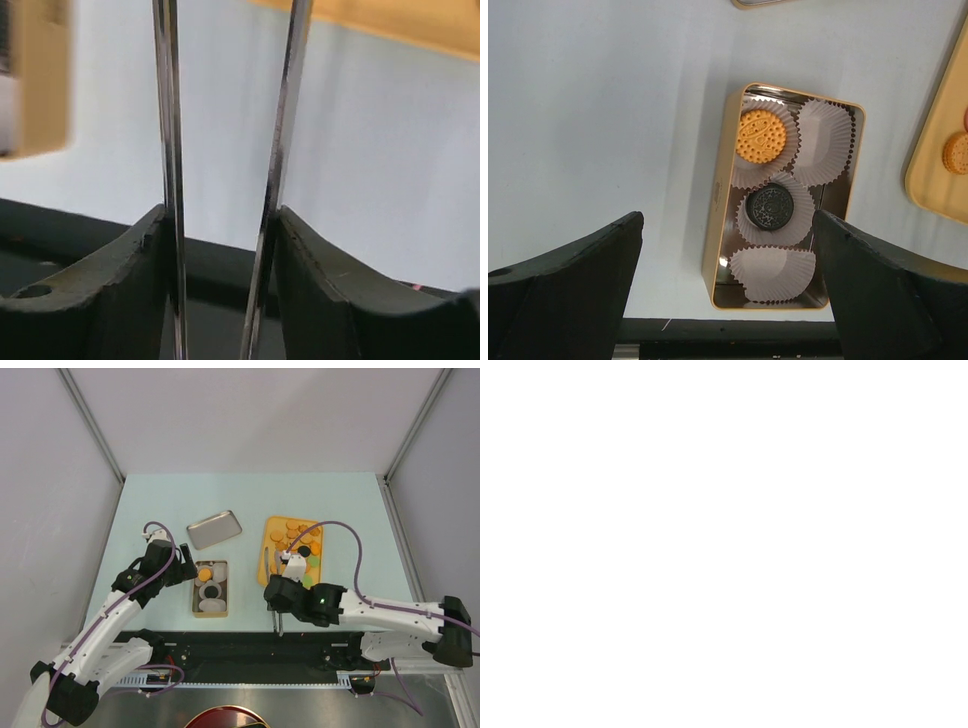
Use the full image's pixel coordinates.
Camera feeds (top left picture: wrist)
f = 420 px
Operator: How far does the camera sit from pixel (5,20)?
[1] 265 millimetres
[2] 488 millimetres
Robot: 1
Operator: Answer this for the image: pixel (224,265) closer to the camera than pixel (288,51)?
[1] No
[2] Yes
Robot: 1
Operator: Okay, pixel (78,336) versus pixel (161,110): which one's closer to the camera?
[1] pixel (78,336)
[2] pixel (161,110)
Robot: 1
